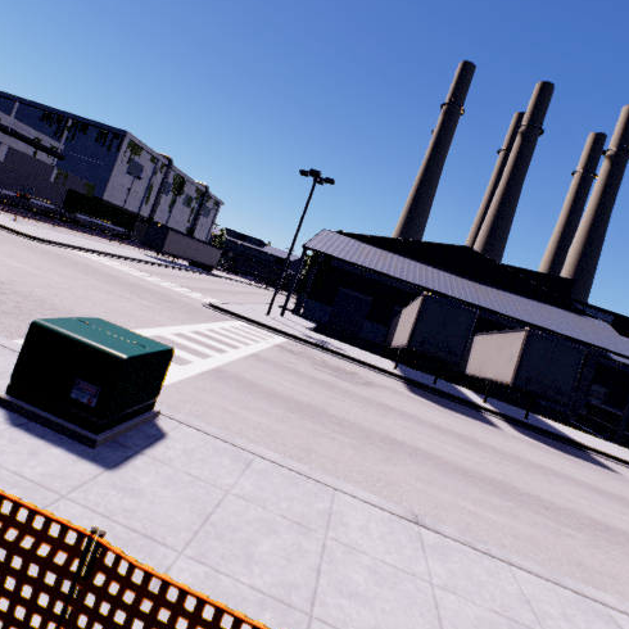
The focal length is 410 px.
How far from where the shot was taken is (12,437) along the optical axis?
4.64 metres

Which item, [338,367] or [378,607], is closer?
[378,607]

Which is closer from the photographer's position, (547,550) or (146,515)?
(146,515)

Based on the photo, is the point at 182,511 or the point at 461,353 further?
the point at 461,353

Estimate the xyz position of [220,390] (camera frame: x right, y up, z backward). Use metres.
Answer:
(-2.16, -1.71, -9.60)

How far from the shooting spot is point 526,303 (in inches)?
1255

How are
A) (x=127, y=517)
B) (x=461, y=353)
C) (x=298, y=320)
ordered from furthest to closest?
1. (x=298, y=320)
2. (x=461, y=353)
3. (x=127, y=517)

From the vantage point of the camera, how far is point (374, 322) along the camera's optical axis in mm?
35322

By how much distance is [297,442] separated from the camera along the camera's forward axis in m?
8.24

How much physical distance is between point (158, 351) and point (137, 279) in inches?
803

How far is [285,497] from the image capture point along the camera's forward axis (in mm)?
5506

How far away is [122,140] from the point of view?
60025 mm

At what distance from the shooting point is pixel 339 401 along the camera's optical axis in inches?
499

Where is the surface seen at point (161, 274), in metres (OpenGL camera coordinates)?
(-12.19, 3.30, -32.49)

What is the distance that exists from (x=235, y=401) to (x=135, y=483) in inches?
183

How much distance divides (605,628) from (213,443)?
17.6 feet

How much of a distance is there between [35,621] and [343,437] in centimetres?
716

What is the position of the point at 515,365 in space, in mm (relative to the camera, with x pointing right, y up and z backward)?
(9304, -2279, -19298)

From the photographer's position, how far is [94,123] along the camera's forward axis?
197 ft

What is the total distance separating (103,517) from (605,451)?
2354cm

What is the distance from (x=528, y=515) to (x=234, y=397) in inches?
262

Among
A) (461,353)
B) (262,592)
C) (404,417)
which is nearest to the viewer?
(262,592)

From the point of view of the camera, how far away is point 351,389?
1494cm
